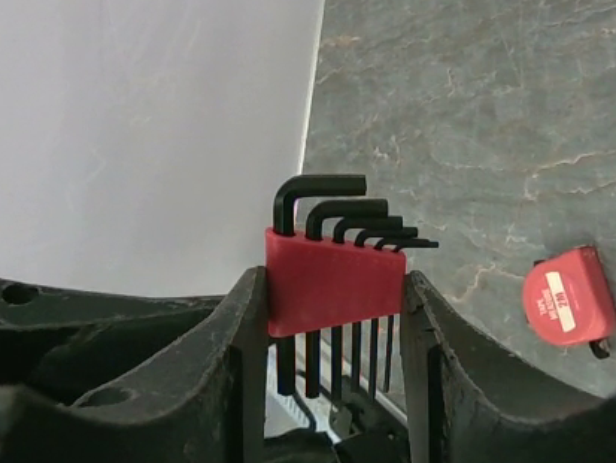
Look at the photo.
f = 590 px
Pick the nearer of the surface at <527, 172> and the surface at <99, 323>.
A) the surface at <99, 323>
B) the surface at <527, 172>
A
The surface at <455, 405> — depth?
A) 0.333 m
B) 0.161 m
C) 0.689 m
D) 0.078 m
D
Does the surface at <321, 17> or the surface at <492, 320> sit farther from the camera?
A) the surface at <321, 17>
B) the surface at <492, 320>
A
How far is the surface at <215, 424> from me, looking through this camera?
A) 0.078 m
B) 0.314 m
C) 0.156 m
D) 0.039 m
A
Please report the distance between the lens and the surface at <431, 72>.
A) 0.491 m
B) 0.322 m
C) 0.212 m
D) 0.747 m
A
